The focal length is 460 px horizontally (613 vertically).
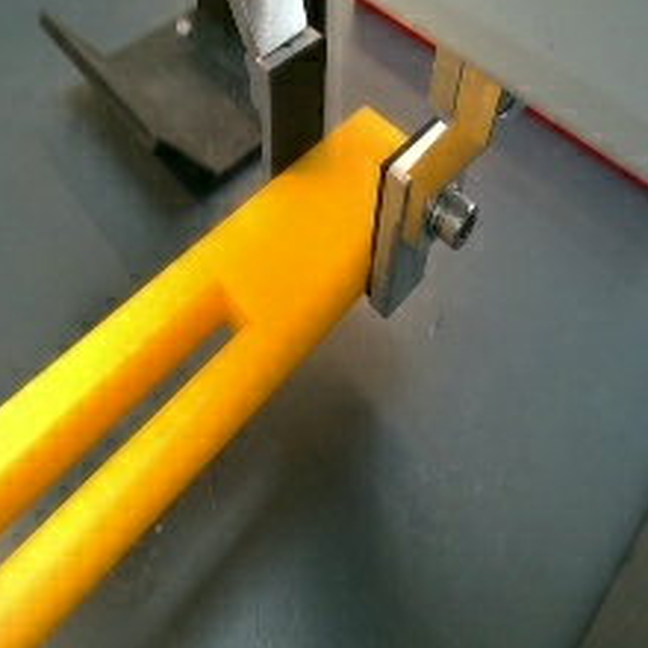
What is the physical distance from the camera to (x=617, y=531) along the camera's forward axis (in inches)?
6.25

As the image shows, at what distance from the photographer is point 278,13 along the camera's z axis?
0.127 metres

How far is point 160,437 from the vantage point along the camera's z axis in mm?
105

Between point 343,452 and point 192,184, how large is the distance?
0.136 m

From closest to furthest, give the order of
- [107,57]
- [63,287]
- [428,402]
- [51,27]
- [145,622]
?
[145,622] < [428,402] < [63,287] < [51,27] < [107,57]

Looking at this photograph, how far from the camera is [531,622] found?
14.5 centimetres

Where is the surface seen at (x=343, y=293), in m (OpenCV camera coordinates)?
(0.005, -0.006, 0.127)

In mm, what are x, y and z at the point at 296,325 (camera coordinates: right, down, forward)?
(-7, 0, 118)

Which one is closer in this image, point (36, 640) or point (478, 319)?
point (36, 640)

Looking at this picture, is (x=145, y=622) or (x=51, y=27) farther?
(x=51, y=27)

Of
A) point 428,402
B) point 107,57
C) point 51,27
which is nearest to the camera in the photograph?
point 428,402

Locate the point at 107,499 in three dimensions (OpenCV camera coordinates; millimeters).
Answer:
(-47, 29, 99)

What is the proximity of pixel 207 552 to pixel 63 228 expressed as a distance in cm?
14.8

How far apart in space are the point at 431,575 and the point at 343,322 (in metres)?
0.082

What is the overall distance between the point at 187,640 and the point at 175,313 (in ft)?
0.262

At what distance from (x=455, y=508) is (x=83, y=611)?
126mm

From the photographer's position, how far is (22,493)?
100mm

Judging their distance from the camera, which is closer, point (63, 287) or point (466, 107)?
point (466, 107)

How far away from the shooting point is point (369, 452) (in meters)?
0.171

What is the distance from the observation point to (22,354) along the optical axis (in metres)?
0.190

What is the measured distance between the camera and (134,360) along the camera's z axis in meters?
0.112

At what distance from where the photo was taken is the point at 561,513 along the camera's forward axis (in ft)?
0.530

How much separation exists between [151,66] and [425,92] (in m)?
0.167
